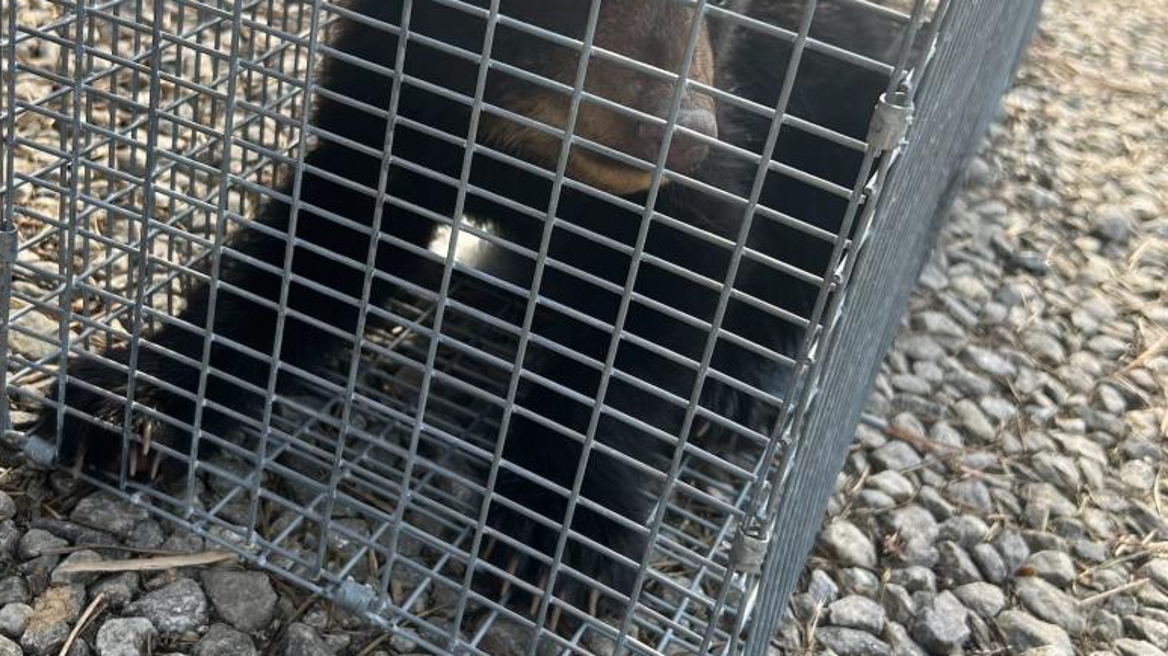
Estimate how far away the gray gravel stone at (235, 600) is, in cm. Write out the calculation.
Opposite edges: (206, 595), (277, 595)
True size ~ 2.4 cm
Size in pixels = 277 - 206 = 71 px
Focal length ~ 1410 px
Depth = focal length * true size / size in pixels = 1410 * 2.4 / 71 = 47.7 cm
